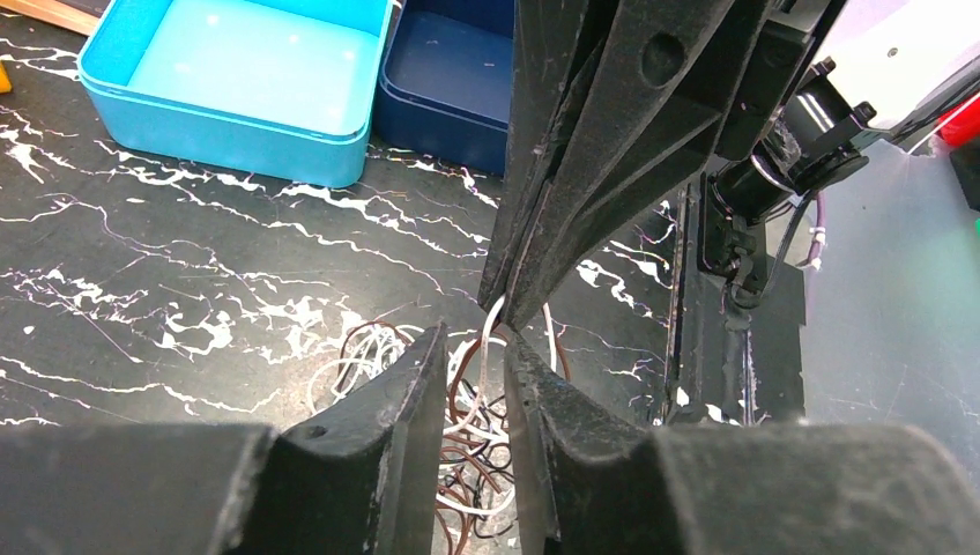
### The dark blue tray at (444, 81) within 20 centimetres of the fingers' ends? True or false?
False.

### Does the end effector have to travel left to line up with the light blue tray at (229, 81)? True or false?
True.

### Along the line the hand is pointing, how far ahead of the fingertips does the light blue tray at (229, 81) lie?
0.303 metres.

